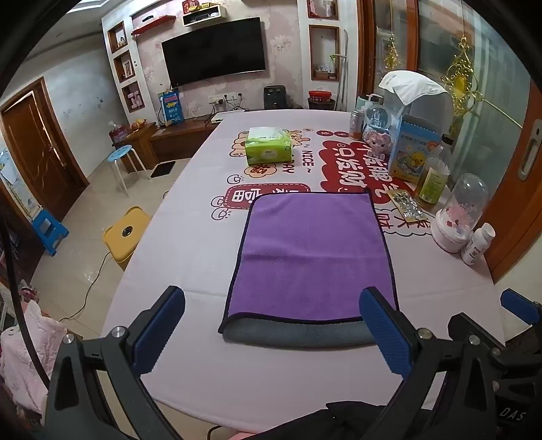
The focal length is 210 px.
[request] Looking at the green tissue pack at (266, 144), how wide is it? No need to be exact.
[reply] 5 inches
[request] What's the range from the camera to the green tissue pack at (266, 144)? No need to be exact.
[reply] 22 inches
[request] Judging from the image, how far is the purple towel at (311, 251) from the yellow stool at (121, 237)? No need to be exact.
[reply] 38 inches
